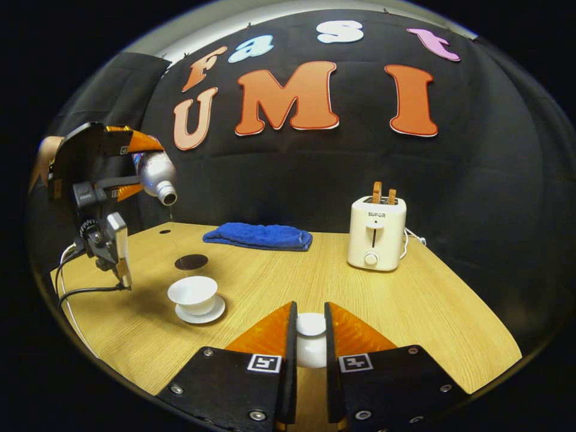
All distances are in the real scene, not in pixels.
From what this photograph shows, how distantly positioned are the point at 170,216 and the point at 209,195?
32.6cm

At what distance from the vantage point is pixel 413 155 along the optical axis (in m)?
0.438

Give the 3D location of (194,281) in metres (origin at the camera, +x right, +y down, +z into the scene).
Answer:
(-0.157, 0.119, 0.271)

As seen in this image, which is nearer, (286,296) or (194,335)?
(194,335)

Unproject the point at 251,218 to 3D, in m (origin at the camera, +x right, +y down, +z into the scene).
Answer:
(-0.138, 0.009, 0.720)

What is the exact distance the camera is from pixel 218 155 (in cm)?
68.9

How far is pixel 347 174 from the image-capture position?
546mm

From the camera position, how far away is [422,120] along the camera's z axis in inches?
14.91

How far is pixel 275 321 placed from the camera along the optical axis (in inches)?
4.38

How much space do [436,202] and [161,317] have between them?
0.745 m

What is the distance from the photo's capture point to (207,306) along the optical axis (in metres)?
0.234

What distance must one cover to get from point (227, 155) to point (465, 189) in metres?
0.828

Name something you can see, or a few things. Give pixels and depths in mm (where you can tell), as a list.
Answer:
- dark round coaster (191,261): 460 mm
- wooden table (432,312): 200 mm
- blue cloth (258,236): 597 mm
- cream toaster (375,233): 347 mm
- bottle (155,174)
- white teacup lid (311,342)

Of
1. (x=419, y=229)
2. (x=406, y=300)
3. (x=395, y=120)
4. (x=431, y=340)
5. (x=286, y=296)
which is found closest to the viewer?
(x=431, y=340)

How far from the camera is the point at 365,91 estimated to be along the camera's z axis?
41.9 cm

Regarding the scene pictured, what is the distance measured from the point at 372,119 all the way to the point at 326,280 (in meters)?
0.501

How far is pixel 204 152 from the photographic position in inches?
27.94

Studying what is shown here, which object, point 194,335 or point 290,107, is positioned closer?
point 194,335
